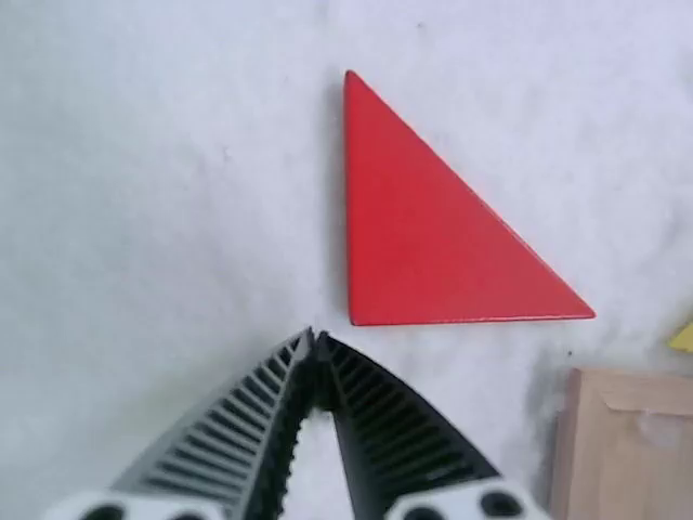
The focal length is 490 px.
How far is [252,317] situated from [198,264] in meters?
0.02

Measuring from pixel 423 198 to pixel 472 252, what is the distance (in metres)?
0.02

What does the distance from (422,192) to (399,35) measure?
46mm

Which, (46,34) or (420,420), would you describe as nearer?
(420,420)

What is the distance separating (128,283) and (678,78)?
0.546ft

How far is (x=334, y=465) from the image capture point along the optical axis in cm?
13.1

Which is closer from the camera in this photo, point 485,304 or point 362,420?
point 362,420

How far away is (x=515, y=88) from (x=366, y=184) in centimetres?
5.3

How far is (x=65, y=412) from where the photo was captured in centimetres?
12.5

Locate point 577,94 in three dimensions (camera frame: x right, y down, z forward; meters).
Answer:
(0.066, -0.047, 0.141)

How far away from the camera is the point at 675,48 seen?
144mm

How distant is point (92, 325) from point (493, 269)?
105mm

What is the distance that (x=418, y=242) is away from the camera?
4.99 inches

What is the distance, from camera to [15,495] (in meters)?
0.12

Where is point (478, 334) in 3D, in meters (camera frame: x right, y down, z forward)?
(0.036, 0.020, 0.136)

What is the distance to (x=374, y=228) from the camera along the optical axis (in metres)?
0.13

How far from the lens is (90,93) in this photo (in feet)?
0.42

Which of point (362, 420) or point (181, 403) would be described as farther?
point (181, 403)

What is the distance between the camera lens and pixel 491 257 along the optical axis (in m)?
0.13

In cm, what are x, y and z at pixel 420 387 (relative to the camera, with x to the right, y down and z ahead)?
(2.0, 3.5, 13.5)

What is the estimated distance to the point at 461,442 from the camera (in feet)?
0.30
